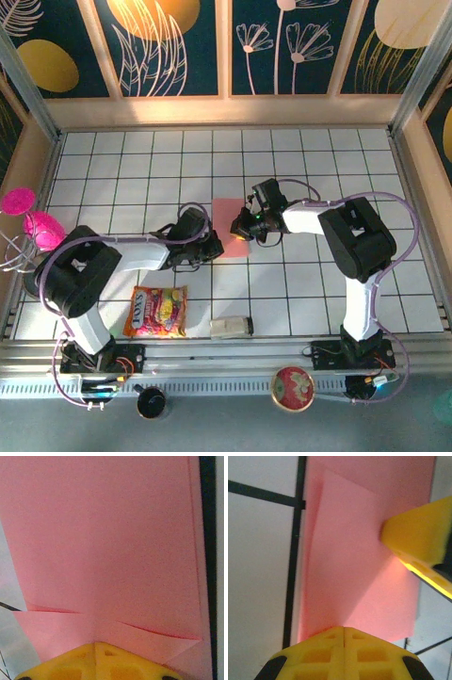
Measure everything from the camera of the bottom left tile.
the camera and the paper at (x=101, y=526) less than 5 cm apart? No
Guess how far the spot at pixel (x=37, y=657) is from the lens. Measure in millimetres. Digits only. 143
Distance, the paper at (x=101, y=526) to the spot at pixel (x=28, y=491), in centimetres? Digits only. 4.3
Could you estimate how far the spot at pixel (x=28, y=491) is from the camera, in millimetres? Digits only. 89
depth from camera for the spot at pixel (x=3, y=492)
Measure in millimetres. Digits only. 102
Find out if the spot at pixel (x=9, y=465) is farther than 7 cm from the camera Yes
